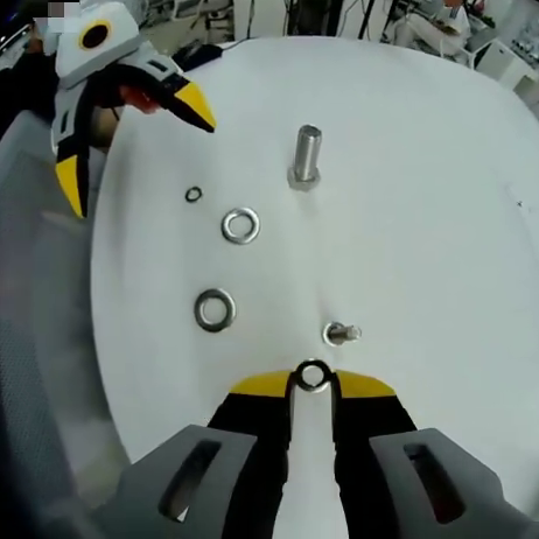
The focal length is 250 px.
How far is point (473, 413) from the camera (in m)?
0.184
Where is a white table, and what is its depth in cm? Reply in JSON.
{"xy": [446, 212], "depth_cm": 24.9}
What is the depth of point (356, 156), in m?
0.256
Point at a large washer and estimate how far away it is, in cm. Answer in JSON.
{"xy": [215, 309], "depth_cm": 19.3}
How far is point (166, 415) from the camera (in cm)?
16.1
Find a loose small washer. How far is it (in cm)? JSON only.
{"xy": [191, 194], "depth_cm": 22.3}
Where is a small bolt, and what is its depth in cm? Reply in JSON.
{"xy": [341, 333], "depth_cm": 17.6}
